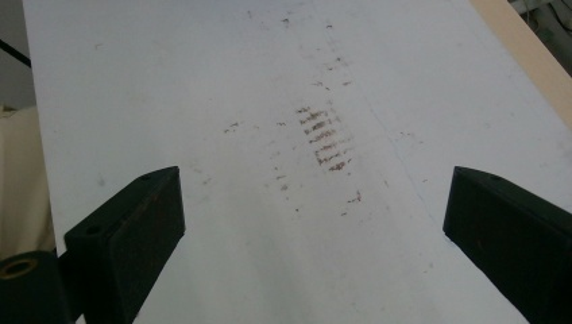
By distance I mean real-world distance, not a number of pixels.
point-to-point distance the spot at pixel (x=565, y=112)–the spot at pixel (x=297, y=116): 0.308 meters
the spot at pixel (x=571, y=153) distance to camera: 0.309 meters
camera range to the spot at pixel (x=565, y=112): 0.329 meters
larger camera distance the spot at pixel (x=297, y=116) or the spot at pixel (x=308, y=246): The spot at pixel (x=297, y=116)
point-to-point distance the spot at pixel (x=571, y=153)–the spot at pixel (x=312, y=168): 0.282 meters
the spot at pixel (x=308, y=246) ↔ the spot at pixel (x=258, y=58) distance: 0.196 meters
